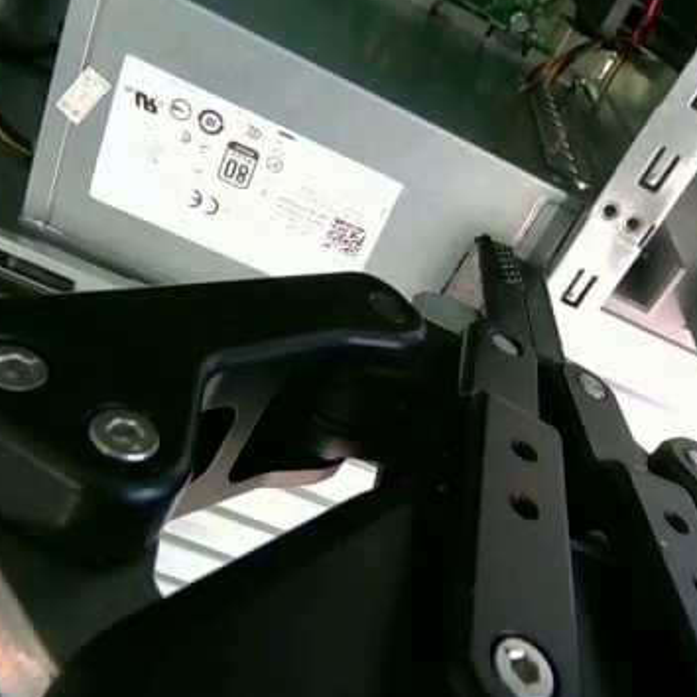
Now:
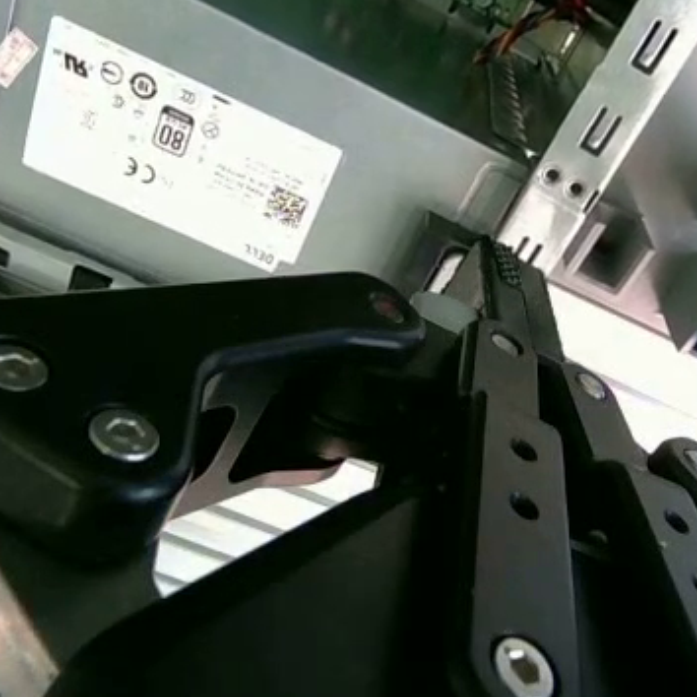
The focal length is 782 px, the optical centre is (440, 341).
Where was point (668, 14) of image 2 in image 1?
out of view
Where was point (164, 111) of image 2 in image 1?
[230, 146]
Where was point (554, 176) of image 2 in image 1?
[611, 211]
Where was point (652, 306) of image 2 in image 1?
[679, 321]
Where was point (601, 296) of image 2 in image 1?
[634, 314]
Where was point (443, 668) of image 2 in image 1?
on the gripper
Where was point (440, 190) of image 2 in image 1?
[497, 222]
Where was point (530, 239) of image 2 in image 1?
[585, 271]
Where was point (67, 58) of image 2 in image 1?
[138, 95]
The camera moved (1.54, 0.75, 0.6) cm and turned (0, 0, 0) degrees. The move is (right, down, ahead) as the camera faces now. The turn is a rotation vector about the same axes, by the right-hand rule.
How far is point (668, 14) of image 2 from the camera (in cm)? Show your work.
Same point in image 1: out of view, so can't triangulate
Depth by eye ≈ 17.0 cm
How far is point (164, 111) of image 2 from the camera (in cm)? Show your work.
Same point in image 1: (230, 146)
Lens distortion: small
With the camera's turn undone = (230, 146) rotated by (0, 0, 0) degrees = (230, 146)
Disparity in x = 230 - 164 = 66 px
Pixels from centre = 230 - 440 = -210 px
Depth = (focal length × move right - pixels from centre × move ahead) / disparity = (782 × 1.54 - (-210) × 0.6) / 66 = (1204.28 - (-126)) / 66 = 1330.28 / 66 = 20.2 cm
